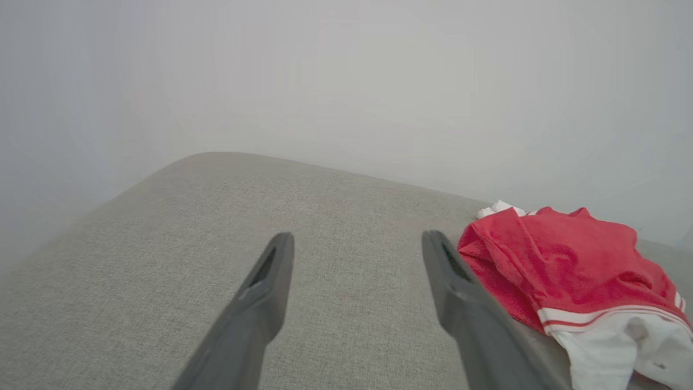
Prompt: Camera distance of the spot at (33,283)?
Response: The range from the camera to the spot at (33,283) is 262 mm.

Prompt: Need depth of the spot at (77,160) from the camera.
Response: The spot at (77,160) is at a depth of 719 mm.

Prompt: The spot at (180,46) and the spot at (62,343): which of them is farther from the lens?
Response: Of the spot at (180,46) and the spot at (62,343), the more remote from the camera is the spot at (180,46).

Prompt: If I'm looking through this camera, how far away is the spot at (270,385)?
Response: The z-distance from the camera to the spot at (270,385) is 219 mm.

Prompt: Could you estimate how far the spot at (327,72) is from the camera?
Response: In camera coordinates, the spot at (327,72) has a depth of 589 mm.

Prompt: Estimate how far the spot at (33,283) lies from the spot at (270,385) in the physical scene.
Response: The distance separating the spot at (270,385) and the spot at (33,283) is roughly 217 mm.

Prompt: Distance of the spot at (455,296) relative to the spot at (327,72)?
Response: The straight-line distance between the spot at (327,72) and the spot at (455,296) is 575 mm.

